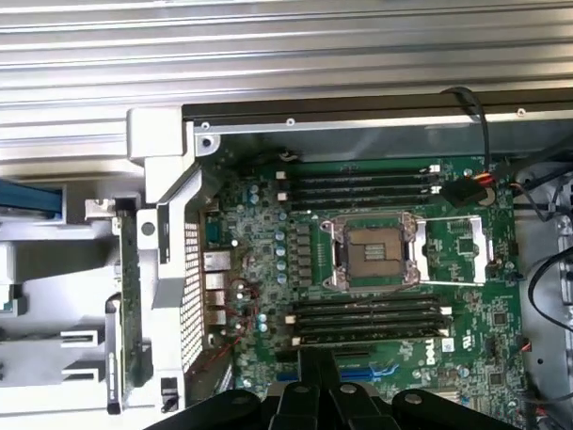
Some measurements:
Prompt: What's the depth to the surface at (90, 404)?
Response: about 377 mm

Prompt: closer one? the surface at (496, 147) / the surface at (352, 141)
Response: the surface at (352, 141)

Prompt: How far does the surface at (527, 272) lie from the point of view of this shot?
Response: about 367 mm

